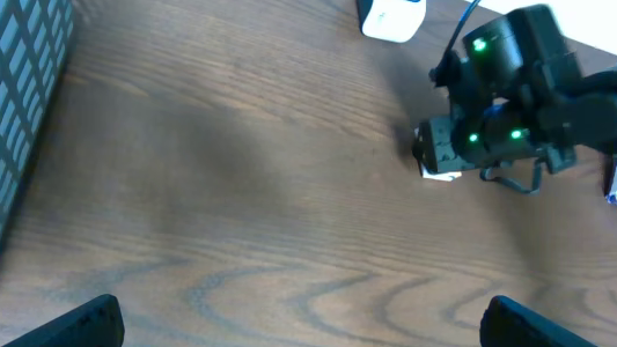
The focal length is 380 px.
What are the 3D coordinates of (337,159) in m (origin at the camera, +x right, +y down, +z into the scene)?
(0.037, -0.018, 0.484)

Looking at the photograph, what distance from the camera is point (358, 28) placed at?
585 mm

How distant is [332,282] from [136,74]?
0.325m

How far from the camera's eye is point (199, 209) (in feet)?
1.299

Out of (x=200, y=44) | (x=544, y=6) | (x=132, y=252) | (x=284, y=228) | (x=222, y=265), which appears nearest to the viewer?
(x=544, y=6)

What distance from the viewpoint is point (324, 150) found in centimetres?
48.2

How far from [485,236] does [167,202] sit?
0.425 meters

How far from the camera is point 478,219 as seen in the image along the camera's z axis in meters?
0.538

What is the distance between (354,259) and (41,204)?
0.328m

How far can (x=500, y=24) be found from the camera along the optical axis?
319 mm

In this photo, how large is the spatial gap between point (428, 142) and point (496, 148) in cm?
8.5

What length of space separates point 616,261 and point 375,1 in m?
0.567

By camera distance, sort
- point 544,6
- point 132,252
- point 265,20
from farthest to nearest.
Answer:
point 265,20
point 132,252
point 544,6

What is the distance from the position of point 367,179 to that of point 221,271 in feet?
0.715

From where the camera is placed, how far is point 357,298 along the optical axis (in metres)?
0.425

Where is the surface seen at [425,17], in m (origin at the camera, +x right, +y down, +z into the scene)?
(0.202, -0.269, 0.659)

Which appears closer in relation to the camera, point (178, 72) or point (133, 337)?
point (133, 337)

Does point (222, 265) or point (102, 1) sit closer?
point (222, 265)

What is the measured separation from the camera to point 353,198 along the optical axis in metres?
0.472

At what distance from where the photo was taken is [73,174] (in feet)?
1.188

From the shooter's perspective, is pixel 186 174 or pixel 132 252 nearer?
pixel 132 252

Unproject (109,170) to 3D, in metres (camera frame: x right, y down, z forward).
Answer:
(-0.202, -0.003, 0.376)

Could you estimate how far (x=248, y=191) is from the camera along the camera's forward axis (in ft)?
1.388
